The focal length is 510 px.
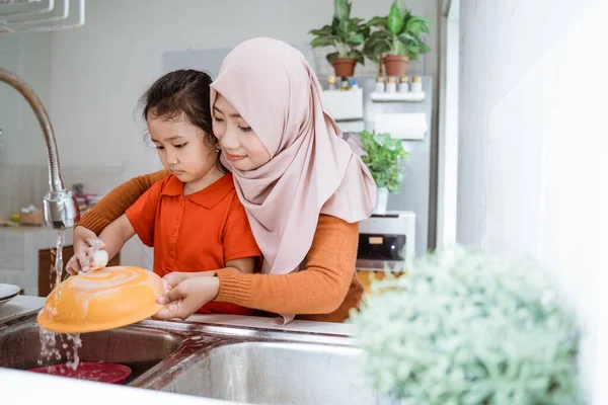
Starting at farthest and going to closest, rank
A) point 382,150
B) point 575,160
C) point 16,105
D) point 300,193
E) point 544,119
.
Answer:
point 16,105 > point 382,150 > point 300,193 > point 544,119 > point 575,160

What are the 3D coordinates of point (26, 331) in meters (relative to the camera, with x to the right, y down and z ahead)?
(-0.56, 0.26, 1.03)

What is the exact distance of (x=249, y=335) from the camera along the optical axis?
3.09 feet

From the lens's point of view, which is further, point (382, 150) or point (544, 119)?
point (382, 150)

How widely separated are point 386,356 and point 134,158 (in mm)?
4133

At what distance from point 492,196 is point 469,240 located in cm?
66

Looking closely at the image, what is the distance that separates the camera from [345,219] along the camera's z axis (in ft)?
3.59

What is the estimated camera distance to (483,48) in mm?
1371

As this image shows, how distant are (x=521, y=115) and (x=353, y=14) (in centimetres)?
328

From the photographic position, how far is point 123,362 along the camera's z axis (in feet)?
3.34

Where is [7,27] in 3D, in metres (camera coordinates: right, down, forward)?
(-0.75, -0.44, 1.29)

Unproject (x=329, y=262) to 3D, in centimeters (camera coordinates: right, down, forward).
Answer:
(5, 12, 105)

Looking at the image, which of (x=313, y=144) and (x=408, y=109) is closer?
(x=313, y=144)

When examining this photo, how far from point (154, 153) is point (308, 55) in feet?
4.80

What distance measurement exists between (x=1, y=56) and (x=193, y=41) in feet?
4.64

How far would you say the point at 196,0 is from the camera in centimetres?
409

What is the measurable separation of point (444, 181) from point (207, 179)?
224 centimetres

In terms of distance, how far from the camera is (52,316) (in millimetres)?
848

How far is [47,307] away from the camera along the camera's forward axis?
869 millimetres

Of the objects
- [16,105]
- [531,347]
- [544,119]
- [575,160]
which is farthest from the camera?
[16,105]

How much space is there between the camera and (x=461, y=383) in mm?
379

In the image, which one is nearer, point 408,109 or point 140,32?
point 408,109

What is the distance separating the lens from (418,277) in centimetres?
46
